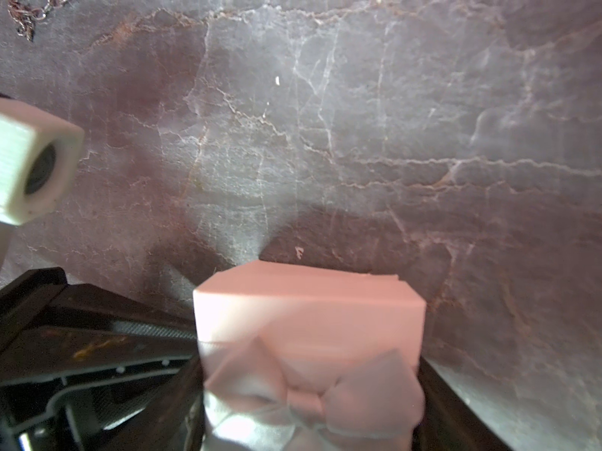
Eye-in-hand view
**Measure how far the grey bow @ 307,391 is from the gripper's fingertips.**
Something like 1.9 centimetres.

